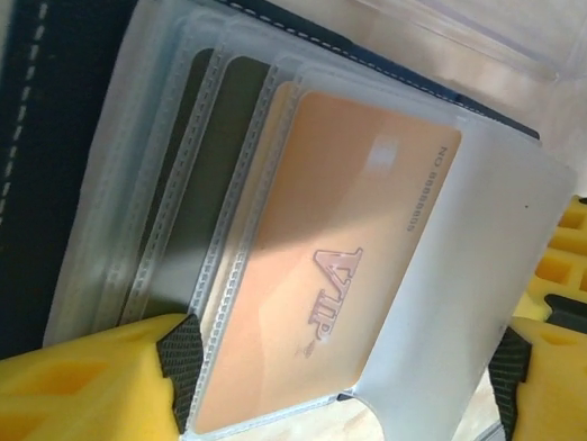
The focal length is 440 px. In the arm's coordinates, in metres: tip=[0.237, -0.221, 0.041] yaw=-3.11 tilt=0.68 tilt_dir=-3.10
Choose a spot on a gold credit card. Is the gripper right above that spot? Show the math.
Gold credit card: pixel (337, 239)
Spot straight below the gripper: (309, 302)
Error right in the picture: about 0.008 m
Error up in the picture: about 0.015 m
Picture right, in the arm's axes = (cos(yaw), sin(yaw)) = (cos(-3.11), sin(-3.11)) = (-1.000, -0.032)
Picture up, in the arm's axes = (-sin(yaw), cos(yaw)) = (0.032, -1.000)
Move = error right * picture right + error up * picture up = 0.008 * (-1.000, -0.032) + 0.015 * (0.032, -1.000) = (-0.008, -0.015) m
Goal = tip + move = (0.237, -0.221) + (-0.008, -0.015) = (0.229, -0.236) m
Length of the move = sqrt((-0.008)^2 + (-0.015)^2) = 0.017 m
Lined up (within 0.02 m)? 0.017 < 0.02, so yes
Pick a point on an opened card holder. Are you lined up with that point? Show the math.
Opened card holder: pixel (55, 126)
Spot straight below the gripper: (309, 302)
Error right in the picture: about -0.038 m
Error up in the picture: about 0.048 m
Picture right, in the arm's axes = (cos(yaw), sin(yaw)) = (cos(-3.11), sin(-3.11)) = (-1.000, -0.032)
Picture up, in the arm's axes = (-sin(yaw), cos(yaw)) = (0.032, -1.000)
Move = error right * picture right + error up * picture up = -0.038 * (-1.000, -0.032) + 0.048 * (0.032, -1.000) = (0.040, -0.047) m
Goal = tip + move = (0.237, -0.221) + (0.040, -0.047) = (0.277, -0.268) m
Length of the move = sqrt(0.040^2 + (-0.047)^2) = 0.062 m
Lined up (within 0.02 m)? 0.062 >= 0.02, so no
